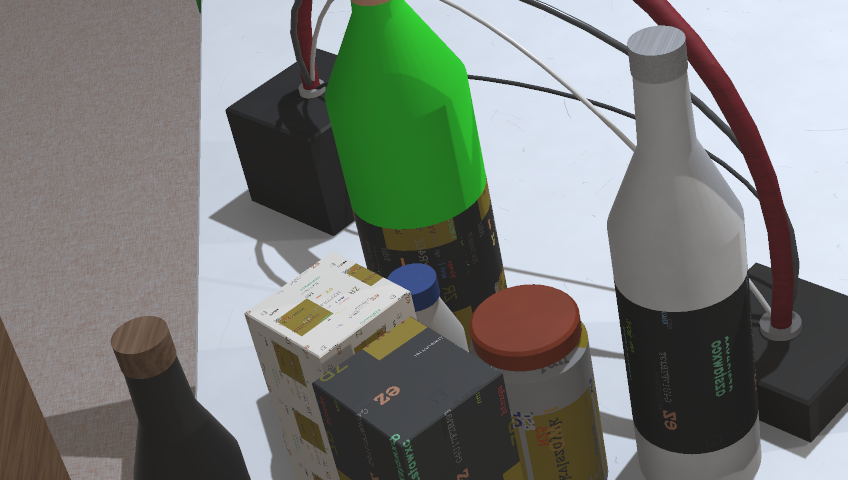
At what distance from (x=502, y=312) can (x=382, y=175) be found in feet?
0.366

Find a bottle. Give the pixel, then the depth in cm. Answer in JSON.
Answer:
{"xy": [682, 284], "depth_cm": 87.0}

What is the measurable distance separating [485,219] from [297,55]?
0.283 meters

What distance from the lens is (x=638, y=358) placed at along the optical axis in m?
0.921

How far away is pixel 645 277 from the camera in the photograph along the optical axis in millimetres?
875

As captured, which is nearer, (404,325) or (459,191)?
(404,325)

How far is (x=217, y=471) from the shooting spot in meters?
0.851

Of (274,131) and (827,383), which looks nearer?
(827,383)

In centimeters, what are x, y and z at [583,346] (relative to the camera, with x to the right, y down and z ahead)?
(9.2, 6.2, 92.4)

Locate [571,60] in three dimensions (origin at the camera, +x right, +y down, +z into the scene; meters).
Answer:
(0.130, -0.159, 1.411)

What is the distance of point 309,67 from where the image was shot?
1.245 m

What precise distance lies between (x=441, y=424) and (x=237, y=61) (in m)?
0.805

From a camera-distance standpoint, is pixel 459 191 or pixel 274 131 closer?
pixel 459 191

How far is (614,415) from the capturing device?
1042 millimetres

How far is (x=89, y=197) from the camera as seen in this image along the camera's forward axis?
2725 mm

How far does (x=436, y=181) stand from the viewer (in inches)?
37.95

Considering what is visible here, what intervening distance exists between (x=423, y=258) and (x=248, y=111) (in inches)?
12.38

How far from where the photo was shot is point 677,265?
862 millimetres
